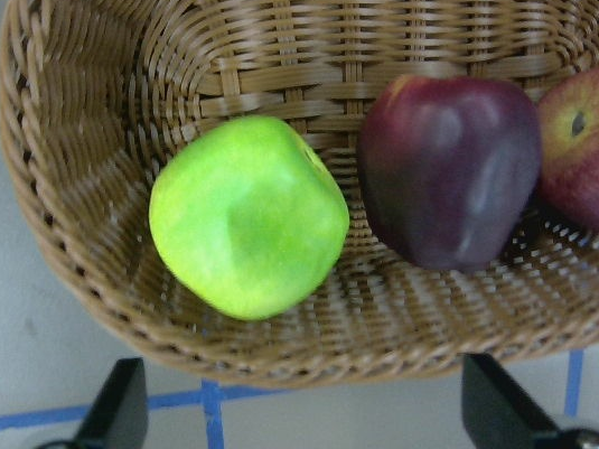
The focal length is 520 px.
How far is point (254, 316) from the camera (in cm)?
21.6
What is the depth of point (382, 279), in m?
0.280
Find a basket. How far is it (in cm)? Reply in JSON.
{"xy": [156, 26], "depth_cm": 24.6}
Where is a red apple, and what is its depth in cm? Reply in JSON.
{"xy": [579, 110], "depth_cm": 23.9}
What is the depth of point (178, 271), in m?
0.209
